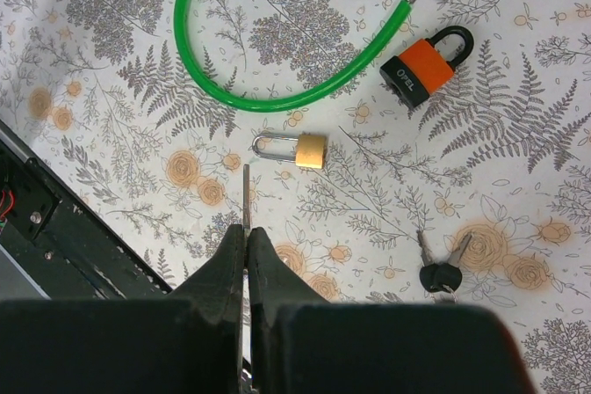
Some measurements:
Operator: Sweeping your eyes right to left across the picture, which one do you see second, the small brass padlock at x=310, y=142 or the small orange-and-black padlock at x=415, y=72?
Robot: the small brass padlock
Operator: Looking at this photo, which side of the small brass padlock at x=310, y=142 holds the small orange-and-black padlock at x=415, y=72, left or right?
Robot: right
Operator: Sorting the image centre and the key at x=447, y=279 by x ascending, which comes first, the object or the centre?
Robot: the centre
